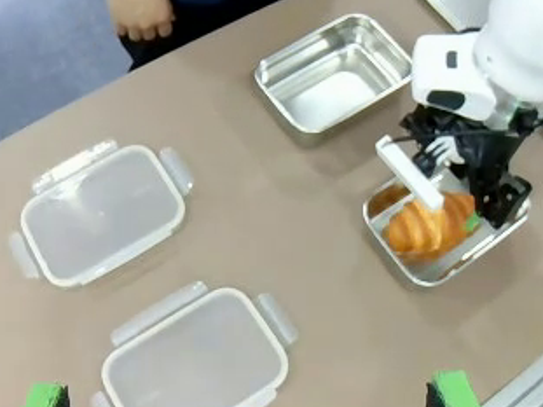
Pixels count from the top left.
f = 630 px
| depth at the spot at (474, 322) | 703 mm |
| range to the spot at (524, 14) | 425 mm |
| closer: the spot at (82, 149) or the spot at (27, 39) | the spot at (82, 149) |
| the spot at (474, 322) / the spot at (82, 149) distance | 526 mm |
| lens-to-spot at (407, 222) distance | 716 mm |
